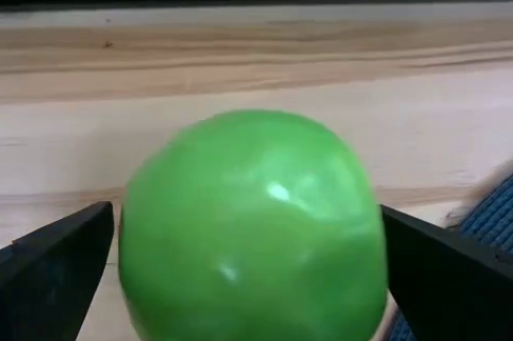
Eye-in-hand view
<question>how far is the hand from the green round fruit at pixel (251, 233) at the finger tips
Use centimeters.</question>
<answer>I estimate 3.5 centimeters.</answer>
